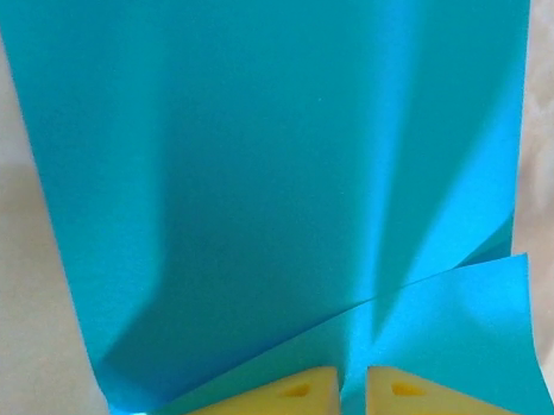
In the tool frame, the teal-blue paper sheet at (272, 115) is offset from the fingertips by 1.3 centimeters to the left, 5.4 centimeters up and 0.6 centimeters forward.
